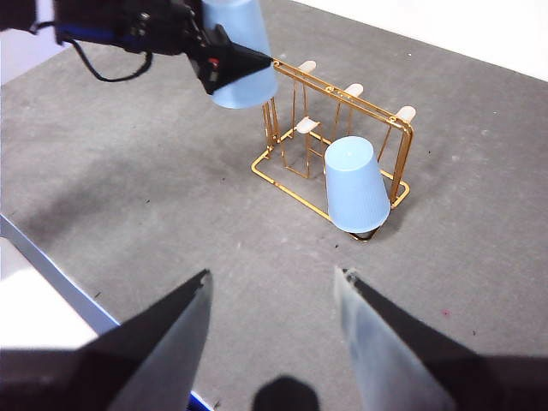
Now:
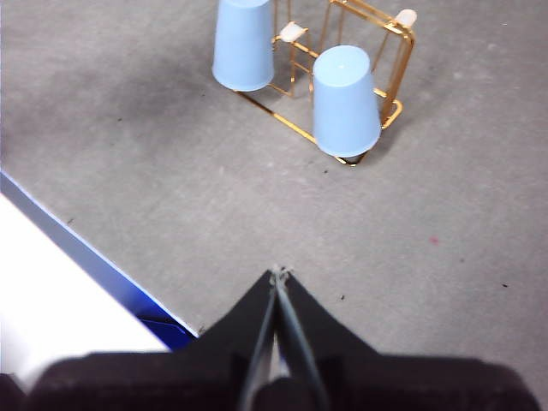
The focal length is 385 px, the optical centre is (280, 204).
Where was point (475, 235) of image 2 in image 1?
[485, 307]
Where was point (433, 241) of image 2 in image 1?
[444, 313]
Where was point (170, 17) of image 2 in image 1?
[196, 113]
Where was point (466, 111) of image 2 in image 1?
[465, 190]
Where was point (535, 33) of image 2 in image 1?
[525, 119]
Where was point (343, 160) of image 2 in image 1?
[355, 236]
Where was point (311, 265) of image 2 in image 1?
[325, 338]
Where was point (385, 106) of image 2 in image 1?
[393, 187]
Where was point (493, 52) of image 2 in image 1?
[486, 137]
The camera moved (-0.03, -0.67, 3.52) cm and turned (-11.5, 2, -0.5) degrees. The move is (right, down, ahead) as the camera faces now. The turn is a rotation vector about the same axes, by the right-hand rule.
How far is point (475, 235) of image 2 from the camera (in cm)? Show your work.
Same point in image 1: (485, 307)
Lens distortion: small
Corrected for the turn = (485, 307) rotated by (11.5, -2, 0.5) degrees = (461, 228)
Disparity in x = 461 - 475 = -14 px
Pixels from centre = 461 - 280 = 181 px
Depth = (focal length * move right - pixels from centre * move ahead) / disparity = (385 * (-0.03) - 181 * 3.52) / (-14) = (-11.55 - 637.12) / (-14) = -648.67 / (-14) = 46.3 cm
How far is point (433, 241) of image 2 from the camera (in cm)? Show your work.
Same point in image 1: (444, 313)
Lens distortion: small
Corrected for the turn = (444, 313) rotated by (11.5, -2, 0.5) degrees = (422, 233)
Disparity in x = 422 - 433 = -11 px
Pixels from centre = 422 - 280 = 142 px
Depth = (focal length * move right - pixels from centre * move ahead) / disparity = (385 * (-0.03) - 142 * 3.52) / (-11) = (-11.55 - 499.84) / (-11) = -511.39 / (-11) = 46.5 cm
